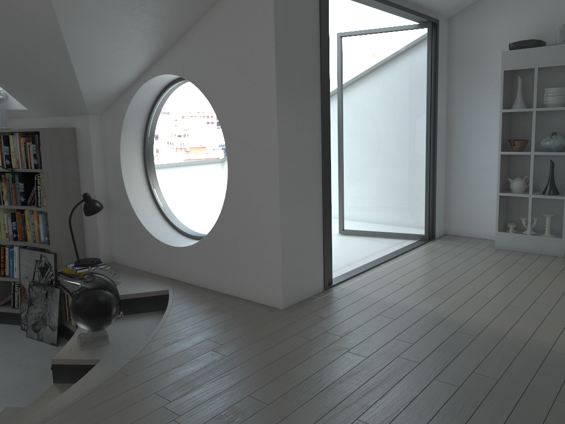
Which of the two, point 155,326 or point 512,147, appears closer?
point 155,326

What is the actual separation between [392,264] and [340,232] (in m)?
1.37

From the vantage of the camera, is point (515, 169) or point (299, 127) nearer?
point (299, 127)

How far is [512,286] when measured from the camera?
3.91m

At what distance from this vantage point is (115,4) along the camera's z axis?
10.5 feet

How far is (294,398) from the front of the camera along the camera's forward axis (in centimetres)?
237

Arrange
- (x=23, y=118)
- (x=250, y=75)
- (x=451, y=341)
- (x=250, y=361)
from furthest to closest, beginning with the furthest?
1. (x=23, y=118)
2. (x=250, y=75)
3. (x=451, y=341)
4. (x=250, y=361)

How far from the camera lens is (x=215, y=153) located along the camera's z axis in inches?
1286

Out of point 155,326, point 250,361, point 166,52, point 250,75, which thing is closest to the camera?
point 250,361

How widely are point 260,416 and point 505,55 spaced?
13.8 feet

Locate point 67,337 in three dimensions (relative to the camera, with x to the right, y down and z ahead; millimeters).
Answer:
(-2098, 1368, 4774)

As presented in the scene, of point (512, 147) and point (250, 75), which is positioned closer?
point (250, 75)

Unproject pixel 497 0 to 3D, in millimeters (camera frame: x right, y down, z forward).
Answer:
(2258, -2063, 5139)

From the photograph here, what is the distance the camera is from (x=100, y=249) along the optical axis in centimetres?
485

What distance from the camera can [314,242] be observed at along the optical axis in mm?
3790

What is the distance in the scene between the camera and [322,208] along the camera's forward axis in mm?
3840

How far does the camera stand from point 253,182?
3.56m

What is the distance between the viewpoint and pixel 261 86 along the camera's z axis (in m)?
3.40

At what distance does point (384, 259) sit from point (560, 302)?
5.24 ft

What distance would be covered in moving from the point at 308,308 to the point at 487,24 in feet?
12.2

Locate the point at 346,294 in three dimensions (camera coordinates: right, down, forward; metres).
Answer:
(0.50, 0.76, 3.82)

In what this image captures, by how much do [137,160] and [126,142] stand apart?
8.5 inches

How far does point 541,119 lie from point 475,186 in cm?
2174
